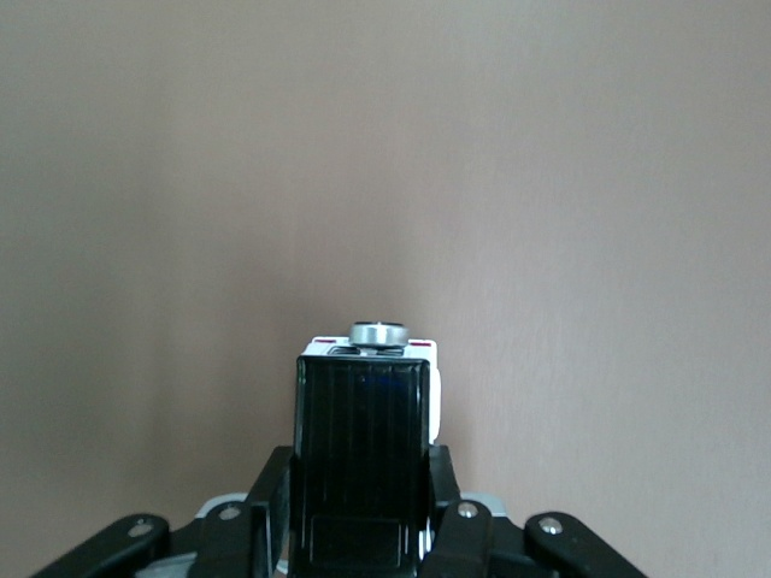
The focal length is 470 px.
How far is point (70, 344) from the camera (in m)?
0.20
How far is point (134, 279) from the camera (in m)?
0.20
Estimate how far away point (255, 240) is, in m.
0.20
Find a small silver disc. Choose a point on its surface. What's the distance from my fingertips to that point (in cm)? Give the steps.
Where the fingertips would meet: at (359, 470), depth ≈ 16.4 cm
Small silver disc: at (380, 334), depth ≈ 14.1 cm
Ahead = object depth - fingertip depth = 14.1 - 16.4 = -2.3 cm
Right of the fingertips ≈ 0.8 cm
Down from the fingertips ≈ -5.0 cm
Total distance = √(ahead² + right² + down²) = √((-2.3)² + 0.8² + (-5.0)²) = 5.6 cm
